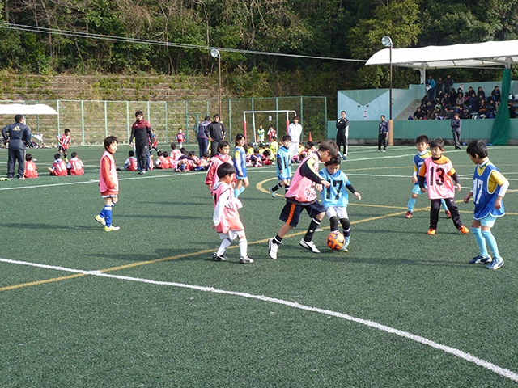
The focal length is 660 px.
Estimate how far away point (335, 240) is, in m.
8.781
